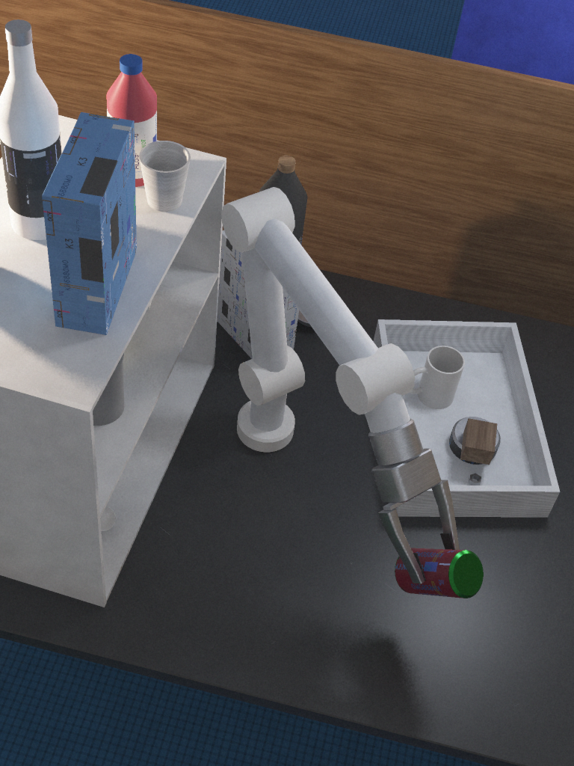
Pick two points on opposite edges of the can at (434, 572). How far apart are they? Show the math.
Real span ≈ 13.1 cm
Endpoints: (394, 571), (482, 574)
Apparent span = sqrt((482 - 394)^2 + (574 - 571)^2) = 88 px
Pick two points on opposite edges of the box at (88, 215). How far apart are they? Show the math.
Real span ≈ 26.8 cm
Endpoints: (87, 113), (91, 332)
Apparent span = sqrt((91 - 87)^2 + (332 - 113)^2) = 219 px
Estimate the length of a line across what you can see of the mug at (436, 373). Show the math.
Real span ≈ 11.3 cm
Endpoints: (426, 405), (446, 345)
Apparent span = sqrt((446 - 426)^2 + (405 - 345)^2) = 63 px
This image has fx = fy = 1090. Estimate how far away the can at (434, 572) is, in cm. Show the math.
Depth = focal length * real span / apparent span = 1090 * 13.1 / 88 = 162.3 cm
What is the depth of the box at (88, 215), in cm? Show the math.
Depth = focal length * real span / apparent span = 1090 * 26.8 / 219 = 133.4 cm
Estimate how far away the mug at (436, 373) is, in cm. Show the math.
Depth = focal length * real span / apparent span = 1090 * 11.3 / 63 = 195.5 cm
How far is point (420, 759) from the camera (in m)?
2.348
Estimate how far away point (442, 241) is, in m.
2.332
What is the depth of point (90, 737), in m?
2.316
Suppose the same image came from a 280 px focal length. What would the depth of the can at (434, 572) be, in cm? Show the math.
Depth = focal length * real span / apparent span = 280 * 13.1 / 88 = 41.7 cm
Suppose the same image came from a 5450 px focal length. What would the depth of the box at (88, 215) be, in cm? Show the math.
Depth = focal length * real span / apparent span = 5450 * 26.8 / 219 = 666.9 cm
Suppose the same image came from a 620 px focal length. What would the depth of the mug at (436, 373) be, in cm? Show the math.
Depth = focal length * real span / apparent span = 620 * 11.3 / 63 = 111.2 cm
